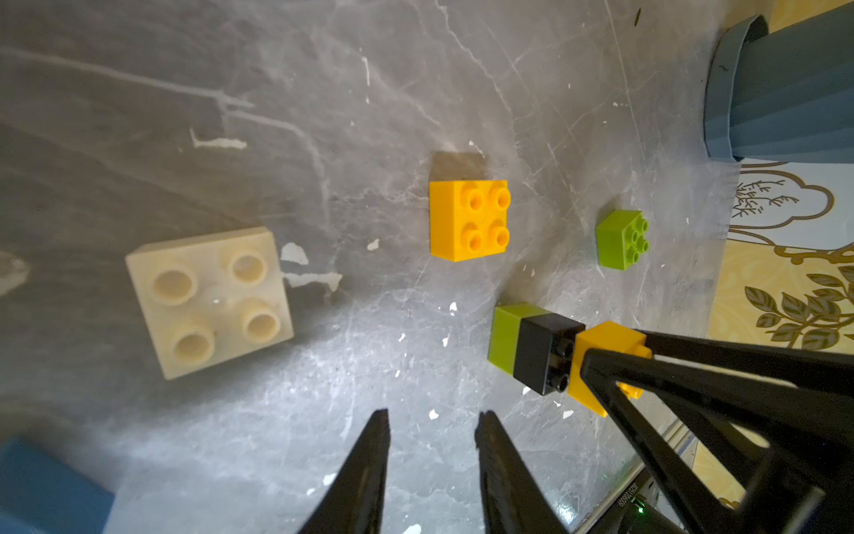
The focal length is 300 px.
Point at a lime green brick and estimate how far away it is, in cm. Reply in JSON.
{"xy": [621, 243], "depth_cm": 21.1}
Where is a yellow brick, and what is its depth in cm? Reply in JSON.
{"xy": [469, 204], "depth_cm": 12.1}
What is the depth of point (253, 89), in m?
0.09
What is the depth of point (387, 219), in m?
0.12
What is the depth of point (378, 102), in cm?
11.5
